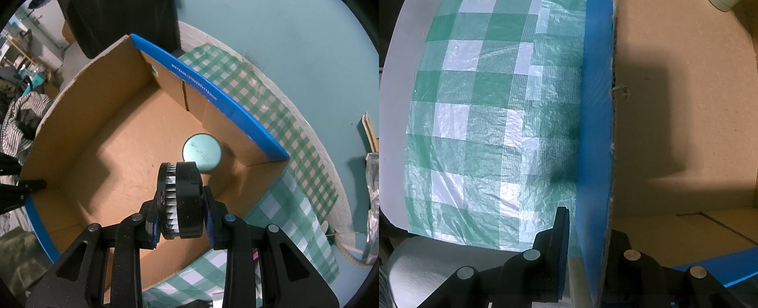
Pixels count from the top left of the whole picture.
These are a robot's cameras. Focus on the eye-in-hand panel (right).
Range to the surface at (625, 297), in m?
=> Somewhere near 0.064 meters.
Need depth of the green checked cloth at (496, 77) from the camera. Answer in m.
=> Around 0.165 meters.
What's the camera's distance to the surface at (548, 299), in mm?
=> Somewhere near 66 millimeters.
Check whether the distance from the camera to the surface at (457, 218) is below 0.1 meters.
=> No
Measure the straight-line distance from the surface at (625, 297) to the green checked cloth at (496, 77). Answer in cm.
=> I get 17.3 centimeters.
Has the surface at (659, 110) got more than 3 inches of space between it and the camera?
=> Yes
